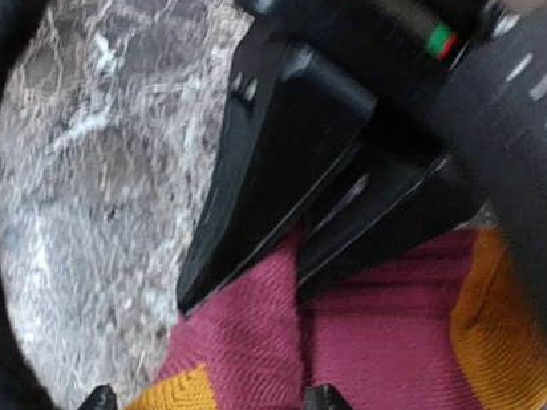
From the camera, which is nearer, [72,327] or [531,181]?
[531,181]

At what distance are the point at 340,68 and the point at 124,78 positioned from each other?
138mm

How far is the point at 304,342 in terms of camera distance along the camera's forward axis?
12.9 centimetres

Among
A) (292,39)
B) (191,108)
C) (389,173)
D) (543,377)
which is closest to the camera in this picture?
(292,39)

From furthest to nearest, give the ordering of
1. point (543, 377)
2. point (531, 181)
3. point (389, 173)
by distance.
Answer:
point (543, 377) > point (389, 173) > point (531, 181)

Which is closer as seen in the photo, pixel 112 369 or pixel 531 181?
pixel 531 181

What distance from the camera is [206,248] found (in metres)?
0.113

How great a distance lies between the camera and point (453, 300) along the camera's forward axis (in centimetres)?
14.6

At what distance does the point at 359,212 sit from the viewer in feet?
0.354

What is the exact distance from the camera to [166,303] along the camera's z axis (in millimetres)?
139

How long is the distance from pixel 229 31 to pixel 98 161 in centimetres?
10.3

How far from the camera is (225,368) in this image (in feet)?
0.319

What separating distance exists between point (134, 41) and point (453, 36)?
169 mm

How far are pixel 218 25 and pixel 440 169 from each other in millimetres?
170

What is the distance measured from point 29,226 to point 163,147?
0.060 meters

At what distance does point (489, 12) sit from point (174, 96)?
0.139 meters

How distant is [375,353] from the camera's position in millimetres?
132

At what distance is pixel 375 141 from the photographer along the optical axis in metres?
0.106

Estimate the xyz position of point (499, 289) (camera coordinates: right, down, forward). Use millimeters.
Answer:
(78, 29, 142)

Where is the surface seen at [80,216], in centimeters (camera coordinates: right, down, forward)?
(-6.8, 0.5, 15.0)

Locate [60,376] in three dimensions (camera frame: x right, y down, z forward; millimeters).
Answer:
(-62, 52, 119)

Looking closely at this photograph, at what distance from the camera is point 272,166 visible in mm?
94

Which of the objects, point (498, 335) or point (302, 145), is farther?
point (498, 335)
